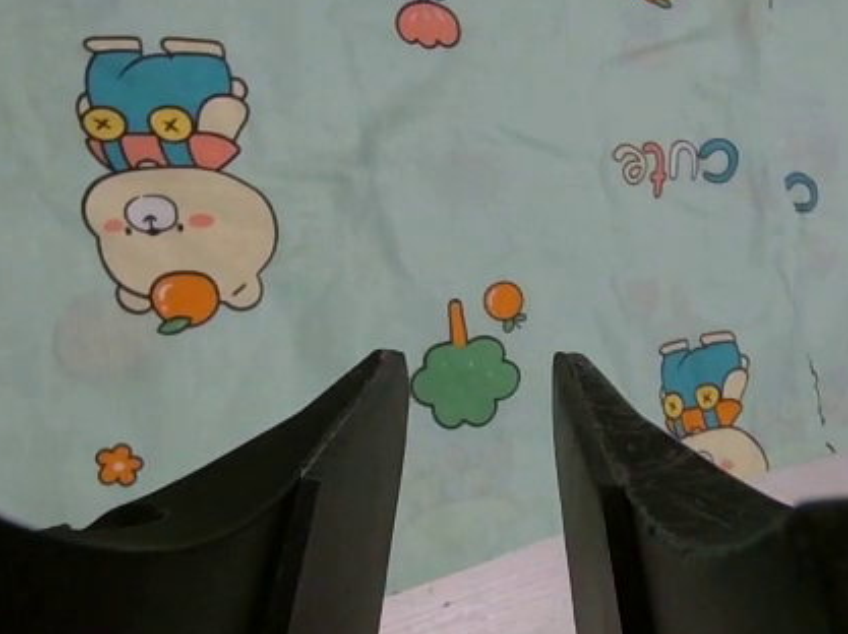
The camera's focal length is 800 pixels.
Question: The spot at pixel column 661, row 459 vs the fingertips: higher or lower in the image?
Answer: Lower

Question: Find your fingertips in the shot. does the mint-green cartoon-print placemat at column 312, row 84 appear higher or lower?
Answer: Higher

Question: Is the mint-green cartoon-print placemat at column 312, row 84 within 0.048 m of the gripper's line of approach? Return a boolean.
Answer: False

